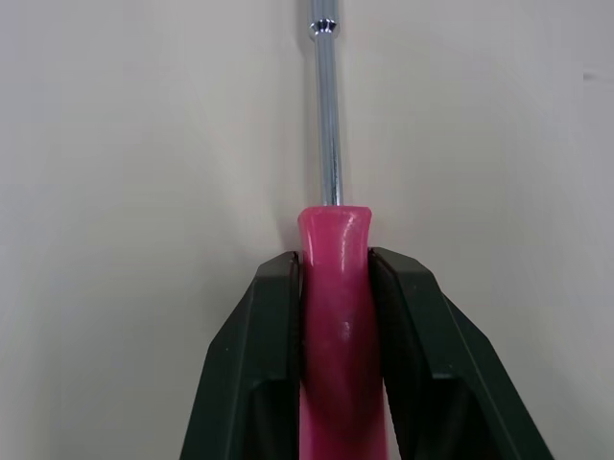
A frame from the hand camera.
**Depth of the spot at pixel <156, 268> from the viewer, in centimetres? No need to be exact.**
10 centimetres

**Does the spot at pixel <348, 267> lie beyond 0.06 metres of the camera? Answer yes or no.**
yes

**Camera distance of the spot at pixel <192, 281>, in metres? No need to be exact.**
0.10 metres

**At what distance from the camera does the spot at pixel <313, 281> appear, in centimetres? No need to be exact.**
9 centimetres

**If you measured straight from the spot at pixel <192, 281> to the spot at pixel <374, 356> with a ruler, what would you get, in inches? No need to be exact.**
2 inches

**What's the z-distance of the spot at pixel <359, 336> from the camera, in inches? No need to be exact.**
3 inches

